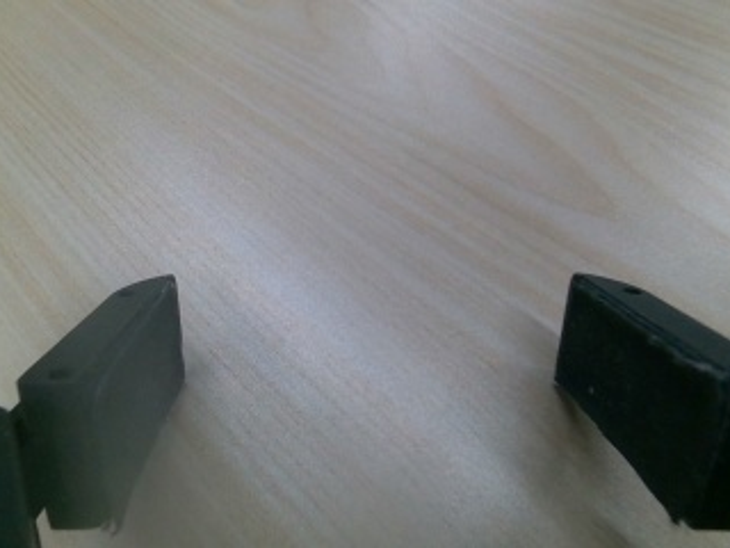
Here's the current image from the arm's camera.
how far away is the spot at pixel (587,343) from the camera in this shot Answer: 8.3 cm
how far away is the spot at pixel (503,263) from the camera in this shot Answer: 11.7 cm
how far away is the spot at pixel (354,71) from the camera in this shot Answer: 14.7 cm
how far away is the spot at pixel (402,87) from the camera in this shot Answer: 14.4 cm
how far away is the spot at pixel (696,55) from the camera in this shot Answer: 15.6 cm
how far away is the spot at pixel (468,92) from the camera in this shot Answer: 14.4 cm
